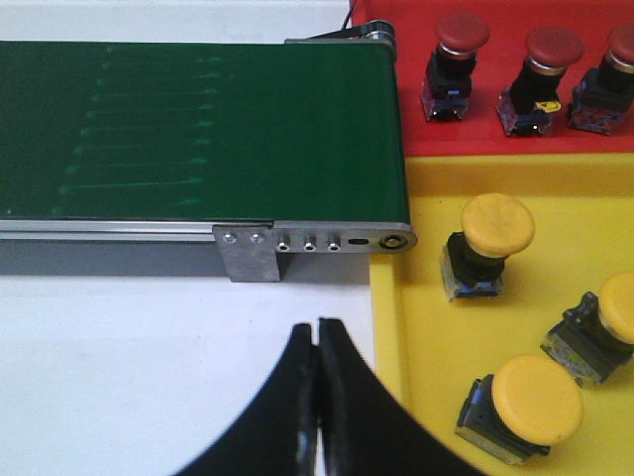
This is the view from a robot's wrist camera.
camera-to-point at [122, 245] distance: 34.4 cm
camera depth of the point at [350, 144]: 29.9 cm
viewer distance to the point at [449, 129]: 39.7 cm
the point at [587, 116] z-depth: 38.0 cm
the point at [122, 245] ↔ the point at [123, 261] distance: 1.3 cm
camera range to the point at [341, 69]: 33.4 cm
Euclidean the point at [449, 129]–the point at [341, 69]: 11.4 cm
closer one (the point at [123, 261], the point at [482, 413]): the point at [482, 413]
